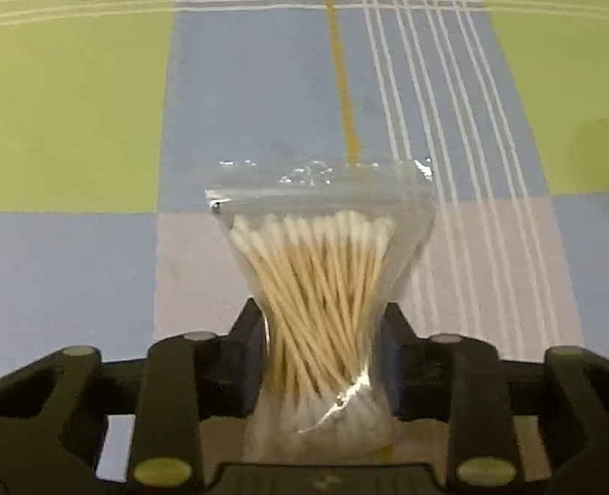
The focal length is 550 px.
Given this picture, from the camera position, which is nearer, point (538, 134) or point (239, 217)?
point (239, 217)

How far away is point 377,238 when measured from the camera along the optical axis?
16.1 centimetres

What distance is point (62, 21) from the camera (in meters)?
0.217

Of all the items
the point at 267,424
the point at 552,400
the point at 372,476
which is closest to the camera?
the point at 372,476

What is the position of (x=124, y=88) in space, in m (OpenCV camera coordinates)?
(-0.072, -0.061, 0.205)

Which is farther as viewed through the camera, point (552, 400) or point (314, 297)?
point (314, 297)

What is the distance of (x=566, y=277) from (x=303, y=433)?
0.109 meters

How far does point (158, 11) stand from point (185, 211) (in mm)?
98

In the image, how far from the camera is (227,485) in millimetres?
63

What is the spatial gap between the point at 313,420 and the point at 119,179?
10.8cm

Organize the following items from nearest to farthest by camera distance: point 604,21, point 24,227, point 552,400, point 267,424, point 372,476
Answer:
point 372,476, point 552,400, point 267,424, point 24,227, point 604,21

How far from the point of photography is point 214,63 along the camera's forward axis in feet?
0.693

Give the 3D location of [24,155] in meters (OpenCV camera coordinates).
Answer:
(-0.108, -0.033, 0.192)

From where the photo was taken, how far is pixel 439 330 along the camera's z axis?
17.6 cm

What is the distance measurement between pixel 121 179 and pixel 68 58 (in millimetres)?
67

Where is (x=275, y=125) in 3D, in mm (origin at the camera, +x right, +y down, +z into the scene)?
(-11, -45, 202)

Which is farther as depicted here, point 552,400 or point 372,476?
point 552,400

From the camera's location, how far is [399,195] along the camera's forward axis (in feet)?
0.560

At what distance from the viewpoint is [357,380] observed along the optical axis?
0.150 metres

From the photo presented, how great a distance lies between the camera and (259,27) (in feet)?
0.720

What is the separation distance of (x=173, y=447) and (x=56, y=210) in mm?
140

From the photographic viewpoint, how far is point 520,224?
192 millimetres
